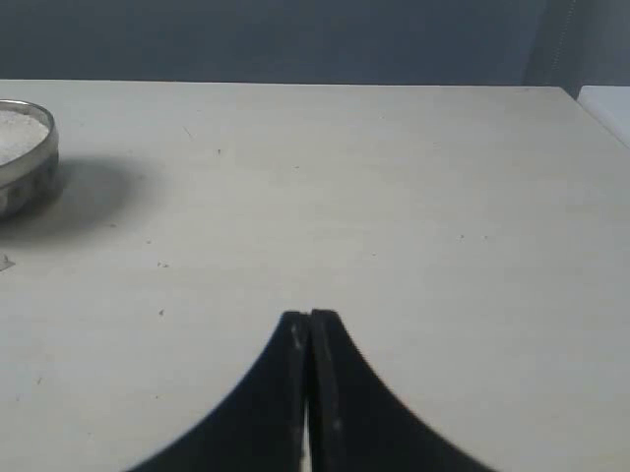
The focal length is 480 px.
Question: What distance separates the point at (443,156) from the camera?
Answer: 503 mm

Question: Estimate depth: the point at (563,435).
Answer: 271 mm

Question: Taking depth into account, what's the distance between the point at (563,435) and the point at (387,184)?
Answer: 253 mm

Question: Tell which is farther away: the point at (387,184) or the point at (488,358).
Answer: the point at (387,184)

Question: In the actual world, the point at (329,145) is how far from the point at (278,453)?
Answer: 467 mm

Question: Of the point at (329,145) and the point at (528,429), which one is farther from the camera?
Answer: the point at (329,145)

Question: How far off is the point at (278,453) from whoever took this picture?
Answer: 62 mm

